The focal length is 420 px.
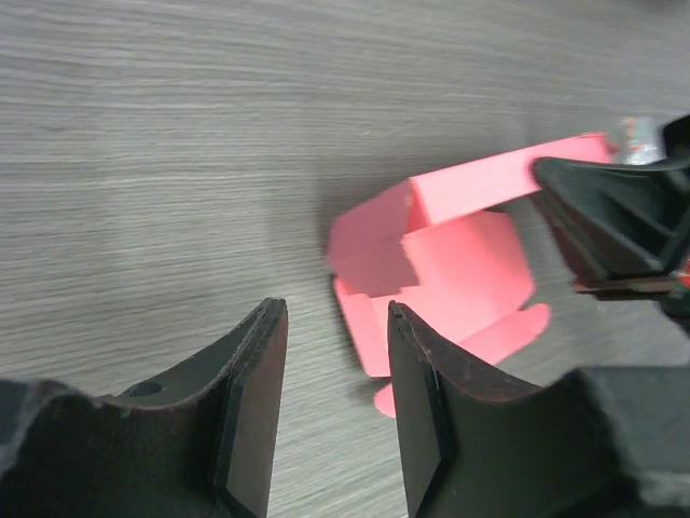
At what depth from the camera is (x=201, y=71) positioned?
0.218 metres

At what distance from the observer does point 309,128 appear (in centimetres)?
24.8

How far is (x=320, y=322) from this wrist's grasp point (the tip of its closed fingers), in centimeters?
10.1

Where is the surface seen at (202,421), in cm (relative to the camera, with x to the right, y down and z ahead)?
(-2.1, 2.4, 6.2)

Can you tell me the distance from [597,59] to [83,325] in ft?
1.524

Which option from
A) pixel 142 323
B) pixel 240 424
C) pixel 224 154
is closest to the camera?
pixel 240 424

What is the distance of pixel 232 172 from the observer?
22.5 centimetres

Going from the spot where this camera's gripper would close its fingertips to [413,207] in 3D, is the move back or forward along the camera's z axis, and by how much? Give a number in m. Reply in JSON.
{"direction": "forward", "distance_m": 0.041}

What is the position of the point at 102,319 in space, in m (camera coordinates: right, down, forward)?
(-0.112, 0.027, 0.194)

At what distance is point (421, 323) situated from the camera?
119mm

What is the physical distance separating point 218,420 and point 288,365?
0.559 ft

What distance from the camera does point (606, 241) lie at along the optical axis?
8.56 inches

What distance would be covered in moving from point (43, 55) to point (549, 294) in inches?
14.35

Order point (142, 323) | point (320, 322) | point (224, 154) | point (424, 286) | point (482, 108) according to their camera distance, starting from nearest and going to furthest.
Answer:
point (142, 323) < point (224, 154) < point (320, 322) < point (424, 286) < point (482, 108)

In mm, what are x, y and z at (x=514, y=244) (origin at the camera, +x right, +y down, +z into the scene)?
(129, -13, 324)

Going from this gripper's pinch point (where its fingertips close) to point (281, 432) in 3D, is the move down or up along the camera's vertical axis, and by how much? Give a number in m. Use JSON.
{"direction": "down", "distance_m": 0.077}

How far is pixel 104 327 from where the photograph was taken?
0.194m

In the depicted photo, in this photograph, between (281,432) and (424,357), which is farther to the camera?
(281,432)

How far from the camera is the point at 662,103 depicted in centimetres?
45.1

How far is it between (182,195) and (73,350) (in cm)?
8.7

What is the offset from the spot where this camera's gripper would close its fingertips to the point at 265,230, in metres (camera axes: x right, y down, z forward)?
(-0.041, -0.035, 0.084)

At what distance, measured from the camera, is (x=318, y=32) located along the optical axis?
252mm

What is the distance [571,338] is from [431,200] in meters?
0.253

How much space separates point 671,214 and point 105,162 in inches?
11.44

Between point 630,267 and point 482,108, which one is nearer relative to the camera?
point 630,267

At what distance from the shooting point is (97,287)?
19.3 centimetres

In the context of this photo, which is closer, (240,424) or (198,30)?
(240,424)
